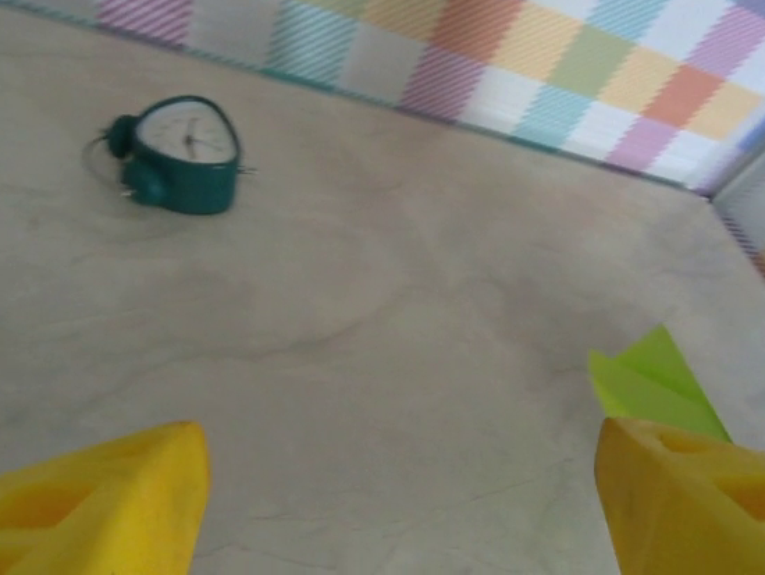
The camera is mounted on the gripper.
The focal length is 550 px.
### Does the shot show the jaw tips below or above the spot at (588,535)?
above

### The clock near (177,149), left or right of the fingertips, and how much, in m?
left 0.164 metres

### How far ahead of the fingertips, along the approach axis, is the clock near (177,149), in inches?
~12.9 inches

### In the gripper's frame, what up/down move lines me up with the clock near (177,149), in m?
down 0.043 metres

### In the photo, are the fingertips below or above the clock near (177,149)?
below

